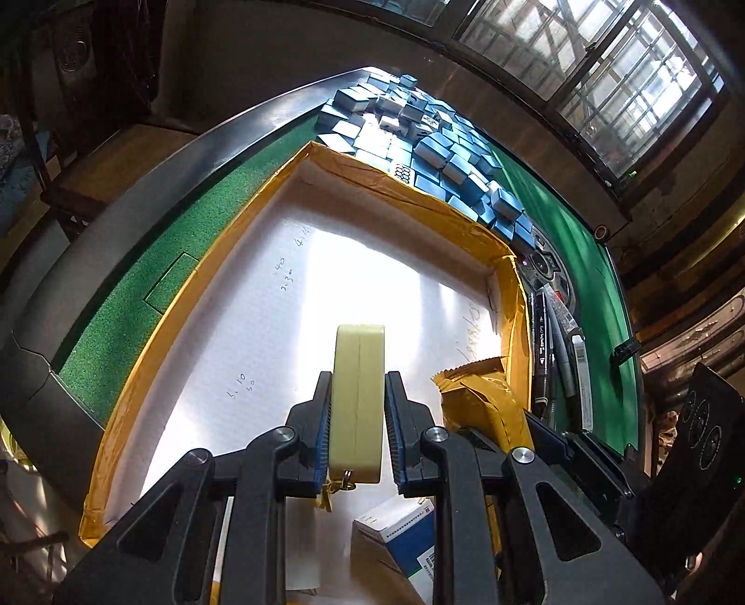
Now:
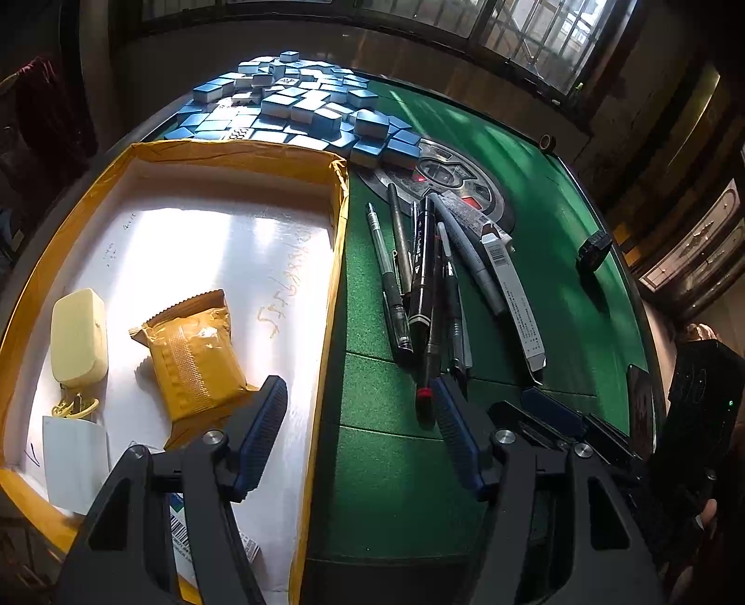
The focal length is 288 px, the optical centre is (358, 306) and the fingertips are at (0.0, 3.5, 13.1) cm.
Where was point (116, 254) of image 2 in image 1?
[293, 277]
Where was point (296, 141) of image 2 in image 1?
[455, 204]
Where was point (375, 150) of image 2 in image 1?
[510, 234]
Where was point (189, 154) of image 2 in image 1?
[376, 185]
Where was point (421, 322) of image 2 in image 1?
[544, 403]
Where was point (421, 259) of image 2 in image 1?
[544, 353]
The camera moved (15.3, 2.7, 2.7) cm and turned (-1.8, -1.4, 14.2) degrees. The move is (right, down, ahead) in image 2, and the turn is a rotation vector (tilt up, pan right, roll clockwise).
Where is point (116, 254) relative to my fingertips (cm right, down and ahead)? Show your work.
Match in image 1: (293, 277)
Lens distortion: too large to triangulate
Depth by eye: about 17.0 cm
Right of the camera: about -19.8 cm
Down from the camera: about -4.2 cm
From the fingertips = (right, down, depth) - fingertips = (-19.8, -4.2, 17.0) - (0.0, 3.5, 13.1) = (-19.8, -7.7, 3.9) cm
Between the fingers? no
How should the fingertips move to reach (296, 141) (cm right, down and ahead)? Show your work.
Match in image 1: (455, 204)
Lens distortion: too large to triangulate
Depth by eye: about 27.2 cm
Right of the camera: about -6.8 cm
Down from the camera: about -18.0 cm
From the fingertips = (right, down, depth) - fingertips = (-6.8, -18.0, 27.2) - (0.0, 3.5, 13.1) = (-6.8, -21.5, 14.1) cm
Between the fingers? no
